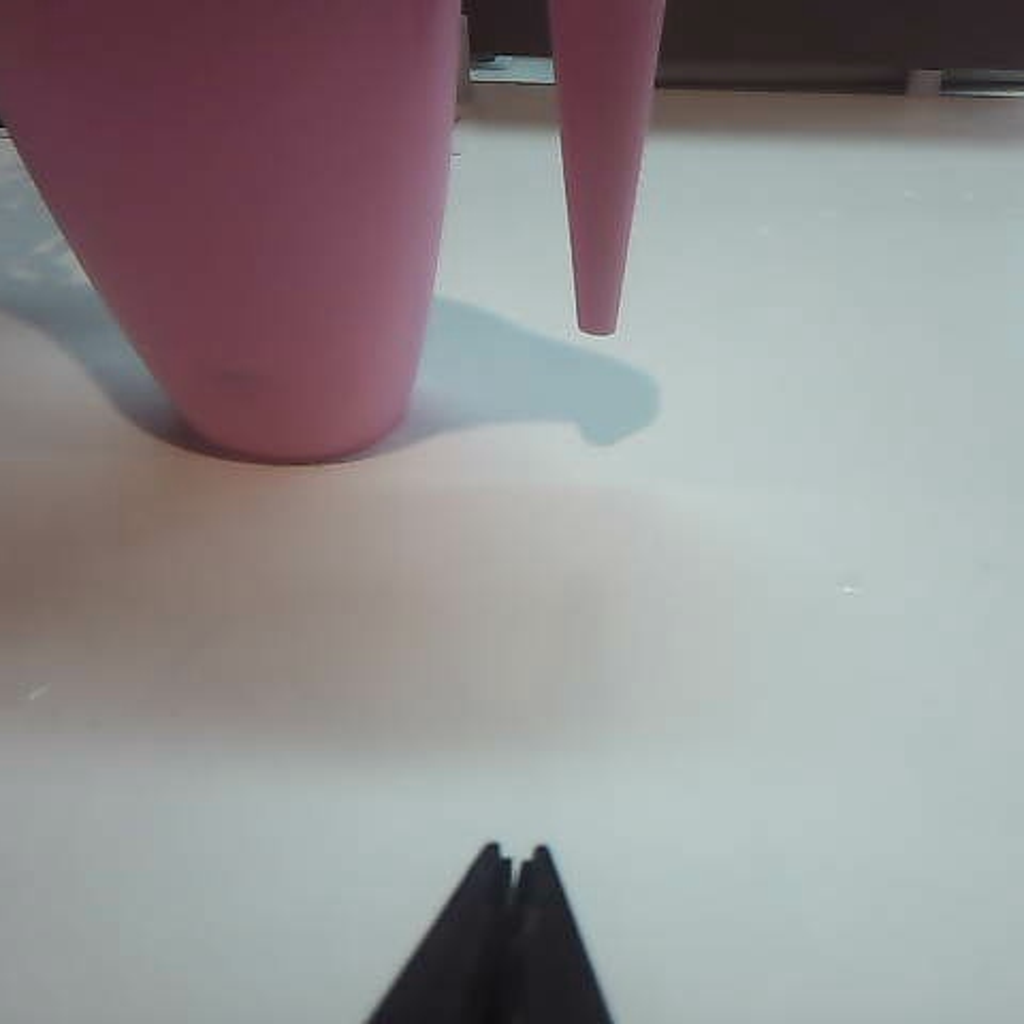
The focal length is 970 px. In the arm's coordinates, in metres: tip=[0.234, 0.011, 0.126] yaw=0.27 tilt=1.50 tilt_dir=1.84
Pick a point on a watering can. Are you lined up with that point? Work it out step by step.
Watering can: at (259, 214)
Where the gripper would land if it went straight down: below the picture
Gap right in the picture ≈ -0.086 m
Gap up in the picture ≈ 0.191 m
Picture right, in the arm's axes = (cos(yaw), sin(yaw)) = (cos(0.27), sin(0.27)) = (0.964, 0.267)
Picture up, in the arm's axes = (-sin(yaw), cos(yaw)) = (-0.267, 0.964)
Move = gap right × picture right + gap up × picture up = -0.086 × (0.964, 0.267) + 0.191 × (-0.267, 0.964) = (-0.134, 0.161) m
Goal = tip + move = (0.234, 0.011) + (-0.134, 0.161) = (0.100, 0.172) m
Length of the move = √((-0.134)² + 0.161²) = 0.209 m
Lined up (within 0.02 m)? 0.209 ≥ 0.02, so no
